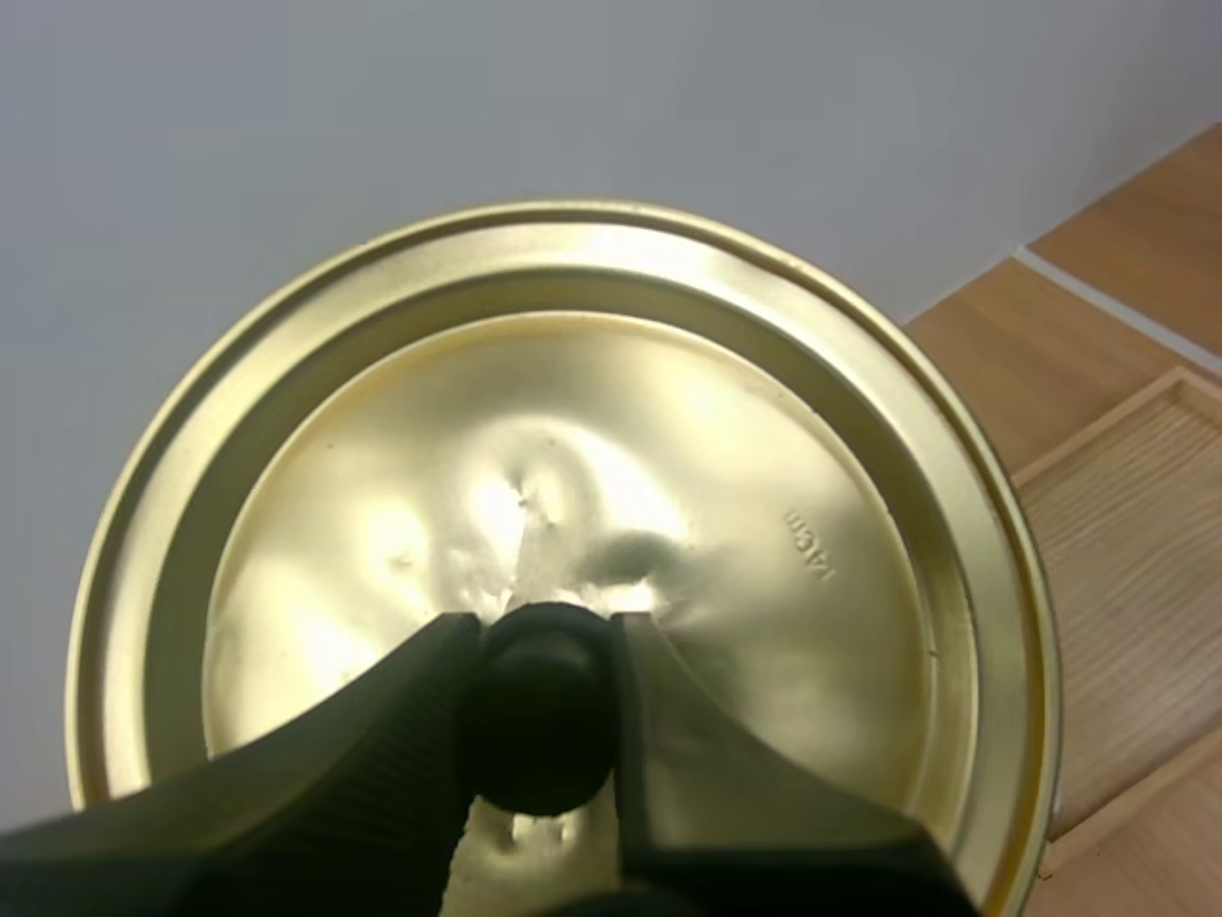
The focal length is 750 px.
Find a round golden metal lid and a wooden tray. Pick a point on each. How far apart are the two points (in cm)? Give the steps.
Round golden metal lid: pixel (608, 409), depth ≈ 14.5 cm
Wooden tray: pixel (1121, 501), depth ≈ 42.3 cm
Difference in the image plane ≈ 29.1 cm
Depth difference = 42.3 - 14.5 = 27.8 cm
Straight-line distance = √(difference in the image plane² + depth difference²) = √(29.1² + 27.8²) = 40.2 cm
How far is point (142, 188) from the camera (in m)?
0.26
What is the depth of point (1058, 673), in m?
0.13
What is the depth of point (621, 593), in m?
0.14
